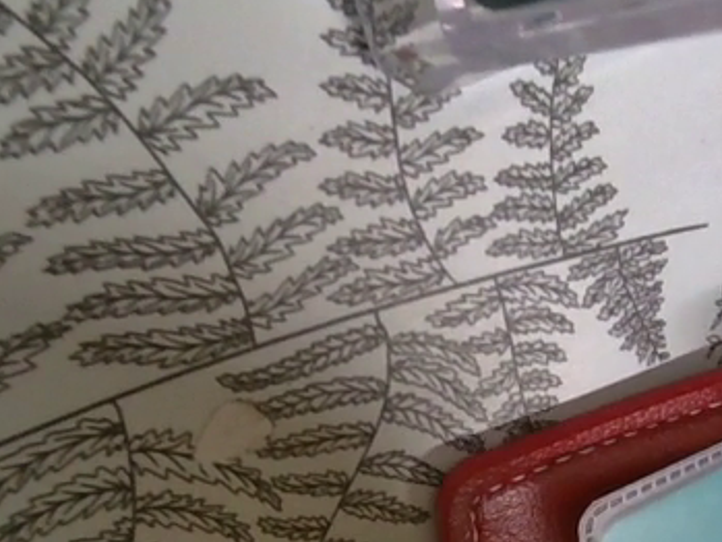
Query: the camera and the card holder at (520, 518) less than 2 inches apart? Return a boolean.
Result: false
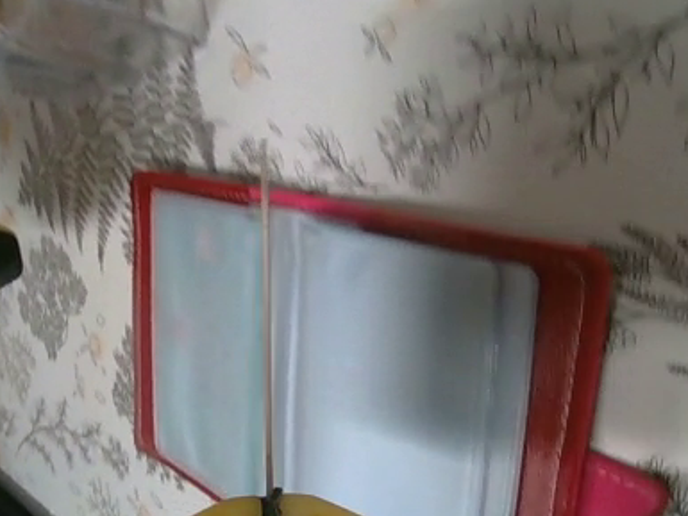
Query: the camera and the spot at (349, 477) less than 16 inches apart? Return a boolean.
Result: true
